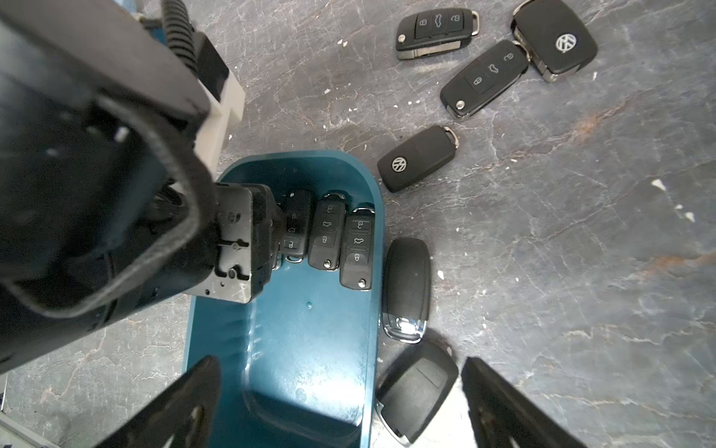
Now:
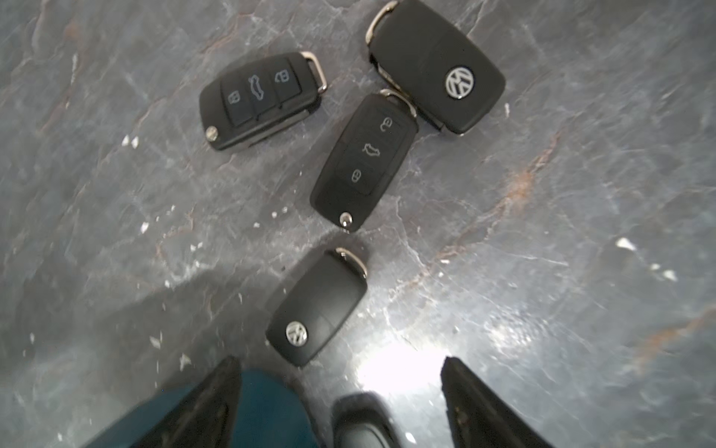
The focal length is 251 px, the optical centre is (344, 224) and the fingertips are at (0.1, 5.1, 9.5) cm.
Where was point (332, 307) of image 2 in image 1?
[430, 154]
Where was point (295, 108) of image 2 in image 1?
[454, 38]
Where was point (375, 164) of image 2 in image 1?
[492, 77]
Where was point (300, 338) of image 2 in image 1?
[400, 167]
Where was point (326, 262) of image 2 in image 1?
[434, 129]
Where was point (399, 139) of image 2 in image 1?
[513, 67]
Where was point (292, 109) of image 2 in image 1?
[452, 37]
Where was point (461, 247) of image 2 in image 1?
[529, 154]
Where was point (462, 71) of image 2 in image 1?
[570, 36]
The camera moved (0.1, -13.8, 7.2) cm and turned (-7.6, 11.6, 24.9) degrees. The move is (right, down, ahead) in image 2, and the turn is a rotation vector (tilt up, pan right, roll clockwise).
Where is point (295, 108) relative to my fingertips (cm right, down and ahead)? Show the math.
In image 1: (454, 38)
Lens distortion: small, but non-square pixels can throw off triangulation
Depth: about 12.7 cm
Right of the camera: about -2.5 cm
Down from the camera: about -5.4 cm
Offset = (right, down, depth) - fingertips = (-2.5, -5.4, 12.7) - (0.1, 5.1, 9.5) = (-2.6, -10.5, 3.2) cm
Would closing now pinch that exact spot? no
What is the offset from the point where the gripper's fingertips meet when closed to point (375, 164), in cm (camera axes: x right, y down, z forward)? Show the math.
In image 1: (492, 77)
Lens distortion: small, but non-square pixels can throw off triangulation
Depth: about 12.4 cm
Right of the camera: about 1.5 cm
Down from the camera: about -2.7 cm
Offset = (right, down, depth) - fingertips = (1.5, -2.7, 12.4) - (0.1, 5.1, 9.5) = (1.4, -7.8, 2.9) cm
Would closing now pinch that exact spot? no
